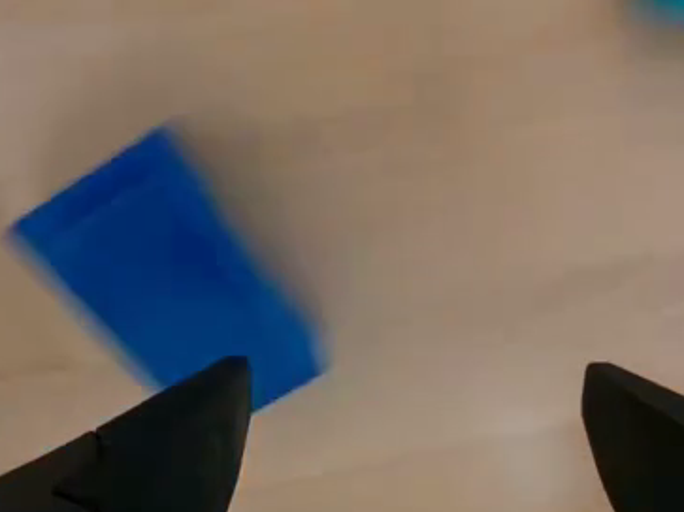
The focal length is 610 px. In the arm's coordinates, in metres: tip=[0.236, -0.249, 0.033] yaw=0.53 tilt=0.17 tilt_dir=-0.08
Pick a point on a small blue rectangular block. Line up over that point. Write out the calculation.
Small blue rectangular block: at (168, 287)
Spot straight below the gripper: (373, 279)
Offset right in the picture ≈ -0.045 m
Offset up in the picture ≈ 0.008 m
Picture right, in the arm's axes = (cos(yaw), sin(yaw)) = (cos(0.53), sin(0.53)) = (0.863, 0.506)
Picture up, in the arm's axes = (-sin(yaw), cos(yaw)) = (-0.506, 0.863)
Move = offset right * picture right + offset up * picture up = -0.045 * (0.863, 0.506) + 0.008 * (-0.506, 0.863) = (-0.043, -0.016) m
New position = tip + move = (0.236, -0.249) + (-0.043, -0.016) = (0.193, -0.265) m
Length of the move = sqrt((-0.043)^2 + (-0.016)^2) = 0.046 m
Already lined up (within 0.02 m)? 0.046 >= 0.02, so no
